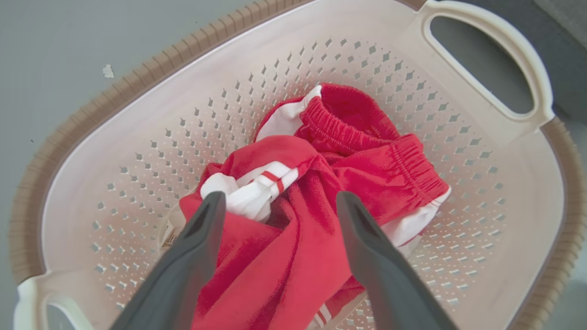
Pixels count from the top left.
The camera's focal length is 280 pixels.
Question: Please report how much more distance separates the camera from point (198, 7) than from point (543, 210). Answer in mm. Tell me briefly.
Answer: Approximately 211mm.

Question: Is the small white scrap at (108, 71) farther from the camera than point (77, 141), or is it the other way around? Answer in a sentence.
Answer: The small white scrap at (108, 71) is further.

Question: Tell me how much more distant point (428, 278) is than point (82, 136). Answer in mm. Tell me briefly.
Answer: 62mm farther.

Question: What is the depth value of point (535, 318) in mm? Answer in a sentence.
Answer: Its depth is about 133mm.

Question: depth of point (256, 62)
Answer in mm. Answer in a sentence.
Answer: I'd estimate 192mm.

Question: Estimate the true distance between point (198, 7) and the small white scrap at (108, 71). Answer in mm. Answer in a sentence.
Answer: It's about 147mm.

